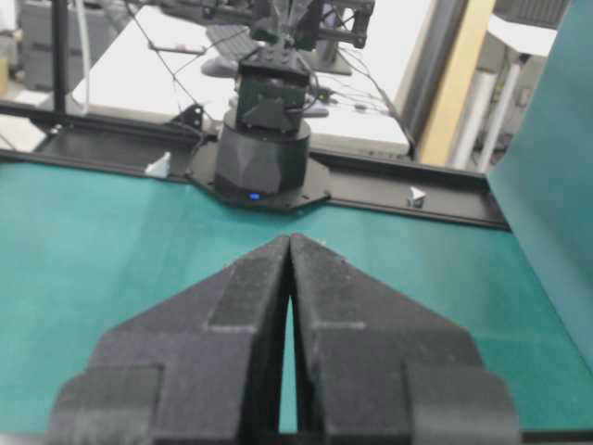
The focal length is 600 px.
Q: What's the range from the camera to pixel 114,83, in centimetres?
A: The camera is 109.0 cm from pixel 114,83.
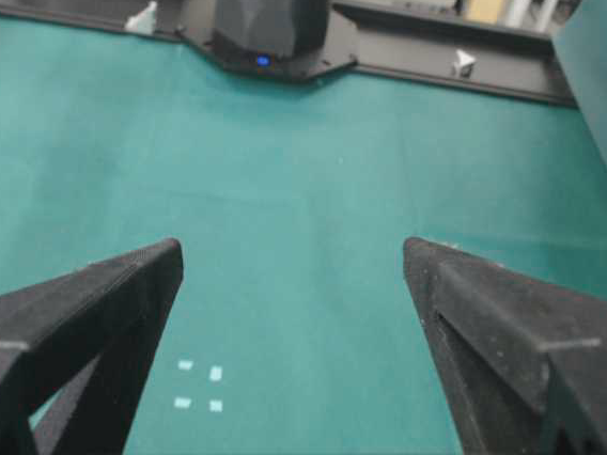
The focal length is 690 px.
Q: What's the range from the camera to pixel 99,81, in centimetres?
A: The camera is 65.6 cm from pixel 99,81.
